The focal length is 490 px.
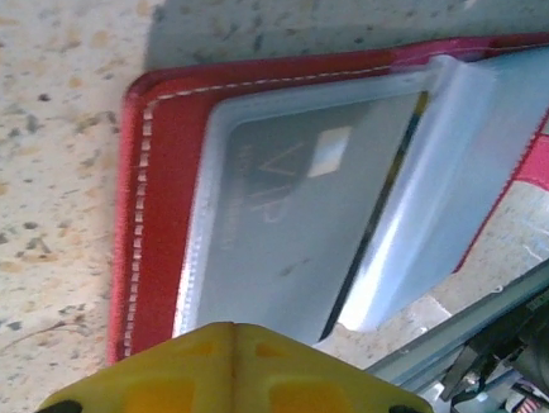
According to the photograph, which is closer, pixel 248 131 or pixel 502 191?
pixel 248 131

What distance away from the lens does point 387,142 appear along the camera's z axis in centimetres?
11.3

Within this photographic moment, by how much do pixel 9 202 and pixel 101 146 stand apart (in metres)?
0.02

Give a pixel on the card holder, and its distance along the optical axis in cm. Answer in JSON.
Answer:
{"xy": [157, 209], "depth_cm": 8.3}

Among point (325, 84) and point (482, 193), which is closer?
point (325, 84)

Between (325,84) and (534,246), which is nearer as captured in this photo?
(325,84)

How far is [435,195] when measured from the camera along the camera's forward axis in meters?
0.14

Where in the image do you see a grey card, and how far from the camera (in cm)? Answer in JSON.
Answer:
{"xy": [309, 203], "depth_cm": 10.7}

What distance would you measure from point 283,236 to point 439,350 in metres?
0.26

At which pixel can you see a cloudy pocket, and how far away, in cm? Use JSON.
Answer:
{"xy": [416, 196], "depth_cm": 14.0}

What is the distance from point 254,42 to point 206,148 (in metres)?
0.02

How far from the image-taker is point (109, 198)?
0.08 meters

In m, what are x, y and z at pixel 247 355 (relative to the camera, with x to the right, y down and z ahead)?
(-0.004, 0.023, 0.079)

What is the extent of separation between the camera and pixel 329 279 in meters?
0.14

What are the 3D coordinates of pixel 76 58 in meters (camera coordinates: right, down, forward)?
(-0.028, -0.021, 0.065)

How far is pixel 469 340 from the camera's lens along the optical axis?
369mm

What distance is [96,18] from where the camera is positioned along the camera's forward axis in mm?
64

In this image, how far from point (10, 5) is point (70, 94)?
0.049 ft

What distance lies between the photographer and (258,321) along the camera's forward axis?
0.13m

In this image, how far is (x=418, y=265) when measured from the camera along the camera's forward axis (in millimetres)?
169
